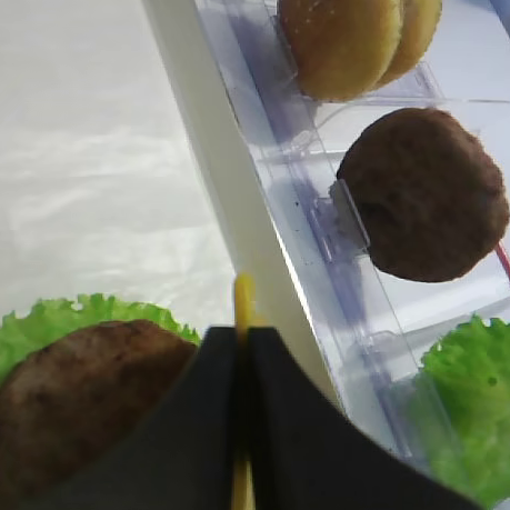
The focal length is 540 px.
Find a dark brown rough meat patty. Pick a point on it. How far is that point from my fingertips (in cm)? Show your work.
Where the fingertips would meet: at (243, 365), depth ~ 12.1 cm
Dark brown rough meat patty: at (423, 182), depth ~ 27.1 cm
Ahead = object depth - fingertip depth = 27.1 - 12.1 = 15.0 cm
Right of the fingertips ~ 9.1 cm
Down from the fingertips ~ -5.6 cm
Straight-line distance = sqrt(ahead**2 + right**2 + down**2) = sqrt(15.0**2 + 9.1**2 + (-5.6)**2) = 18.4 cm
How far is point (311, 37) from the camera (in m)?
0.293
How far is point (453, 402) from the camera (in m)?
0.281
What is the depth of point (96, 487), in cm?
6.1
